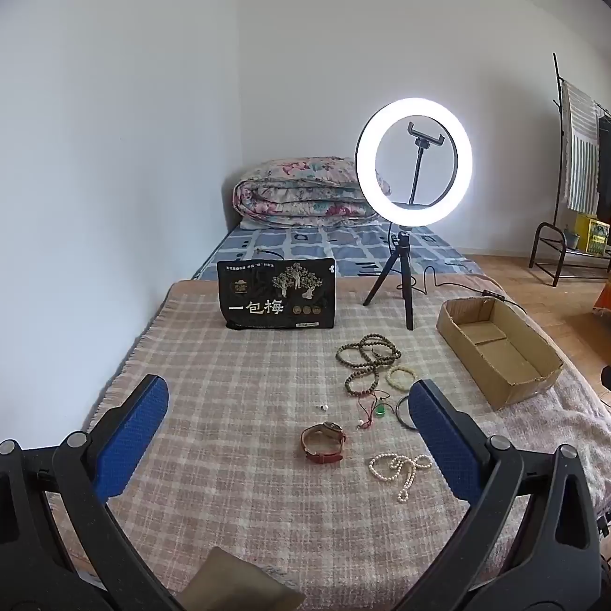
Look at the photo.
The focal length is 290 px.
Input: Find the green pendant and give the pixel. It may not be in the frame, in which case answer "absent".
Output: (380, 412)
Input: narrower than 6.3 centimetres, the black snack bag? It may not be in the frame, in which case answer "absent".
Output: no
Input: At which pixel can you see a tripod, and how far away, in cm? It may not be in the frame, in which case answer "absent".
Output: (407, 282), 57.8 centimetres
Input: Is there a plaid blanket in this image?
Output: yes
